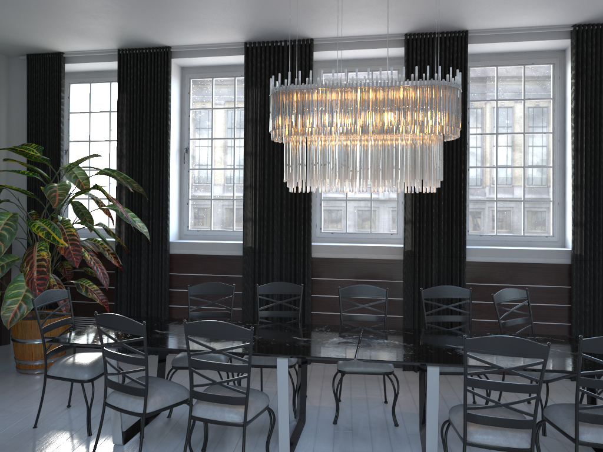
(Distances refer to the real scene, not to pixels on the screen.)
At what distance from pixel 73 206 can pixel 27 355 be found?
1521 mm

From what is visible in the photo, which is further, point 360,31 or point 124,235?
point 124,235

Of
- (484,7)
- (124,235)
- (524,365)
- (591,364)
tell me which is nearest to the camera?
(524,365)

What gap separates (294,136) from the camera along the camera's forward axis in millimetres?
3643

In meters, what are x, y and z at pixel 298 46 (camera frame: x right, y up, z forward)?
(-0.03, 1.61, 5.31)

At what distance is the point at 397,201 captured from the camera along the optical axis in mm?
5529

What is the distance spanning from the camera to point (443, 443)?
3.03m

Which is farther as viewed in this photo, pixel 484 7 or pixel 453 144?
pixel 453 144

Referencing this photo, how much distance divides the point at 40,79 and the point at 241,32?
2.49 meters

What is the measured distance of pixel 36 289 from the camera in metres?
4.24

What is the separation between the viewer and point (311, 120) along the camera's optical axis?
3.33 metres

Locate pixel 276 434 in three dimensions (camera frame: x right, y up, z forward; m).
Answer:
(-0.17, -1.60, 3.62)

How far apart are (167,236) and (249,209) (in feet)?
3.09

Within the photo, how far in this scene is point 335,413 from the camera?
4.01 metres

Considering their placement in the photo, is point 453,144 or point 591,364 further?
point 453,144

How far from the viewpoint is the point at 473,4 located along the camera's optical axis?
14.4 ft

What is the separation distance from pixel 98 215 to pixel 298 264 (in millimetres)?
2599

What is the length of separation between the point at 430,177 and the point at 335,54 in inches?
104

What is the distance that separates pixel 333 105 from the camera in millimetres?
3302

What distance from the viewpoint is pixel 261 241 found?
17.6 ft

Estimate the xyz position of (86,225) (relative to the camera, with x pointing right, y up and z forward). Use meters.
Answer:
(-2.07, -0.19, 5.03)

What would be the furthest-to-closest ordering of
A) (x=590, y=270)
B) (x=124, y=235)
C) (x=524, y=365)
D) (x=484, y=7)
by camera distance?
(x=124, y=235)
(x=590, y=270)
(x=484, y=7)
(x=524, y=365)

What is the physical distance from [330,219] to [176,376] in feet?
7.30
